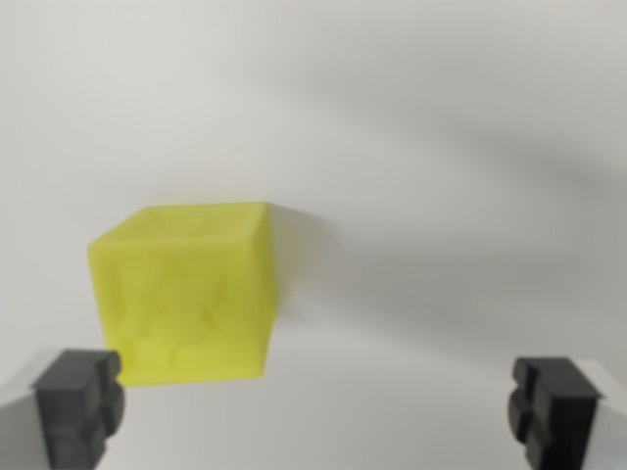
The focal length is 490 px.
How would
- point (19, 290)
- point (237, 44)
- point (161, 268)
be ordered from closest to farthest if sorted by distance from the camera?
point (161, 268)
point (237, 44)
point (19, 290)

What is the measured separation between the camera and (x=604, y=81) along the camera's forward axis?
0.20 meters

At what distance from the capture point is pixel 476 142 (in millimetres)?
209

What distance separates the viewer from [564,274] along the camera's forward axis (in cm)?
22.7

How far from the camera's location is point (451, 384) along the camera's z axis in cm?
24.3

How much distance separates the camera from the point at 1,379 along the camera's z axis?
0.24 meters

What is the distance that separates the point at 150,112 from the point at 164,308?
0.08 metres

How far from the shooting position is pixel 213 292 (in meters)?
0.17

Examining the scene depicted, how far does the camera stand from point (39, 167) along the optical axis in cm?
21.1

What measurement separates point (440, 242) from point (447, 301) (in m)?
0.03

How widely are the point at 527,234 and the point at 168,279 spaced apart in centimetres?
15.3

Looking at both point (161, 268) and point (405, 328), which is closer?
point (161, 268)

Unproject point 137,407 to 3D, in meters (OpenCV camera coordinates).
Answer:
(-0.091, 0.085, 0.246)

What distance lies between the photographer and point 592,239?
0.729ft

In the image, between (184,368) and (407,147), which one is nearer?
(184,368)

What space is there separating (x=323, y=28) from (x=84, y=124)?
105 millimetres

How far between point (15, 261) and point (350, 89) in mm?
166

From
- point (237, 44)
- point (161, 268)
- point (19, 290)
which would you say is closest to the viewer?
point (161, 268)

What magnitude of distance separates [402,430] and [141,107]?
195 millimetres

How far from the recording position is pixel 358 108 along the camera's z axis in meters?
0.20

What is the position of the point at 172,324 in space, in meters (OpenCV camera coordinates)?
(-0.053, 0.031, 0.177)

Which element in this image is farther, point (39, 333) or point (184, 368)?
point (39, 333)

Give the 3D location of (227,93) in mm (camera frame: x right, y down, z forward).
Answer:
(-38, -58, 203)
